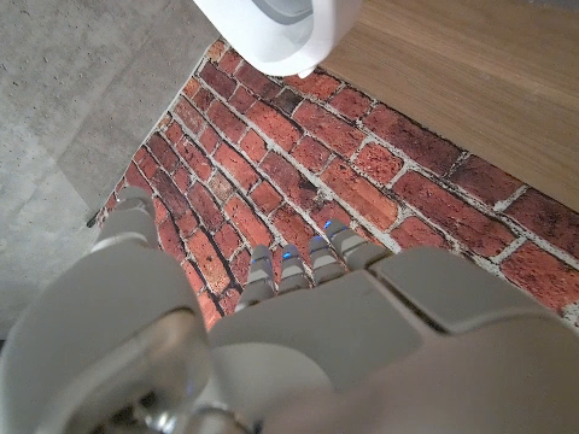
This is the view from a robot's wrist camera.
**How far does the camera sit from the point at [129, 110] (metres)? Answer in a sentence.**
The point at [129, 110] sits 0.817 metres from the camera.

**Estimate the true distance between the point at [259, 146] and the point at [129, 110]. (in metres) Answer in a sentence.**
A straight line from the point at [259, 146] to the point at [129, 110] would be 0.482 metres long.

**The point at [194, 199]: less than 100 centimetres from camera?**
Yes

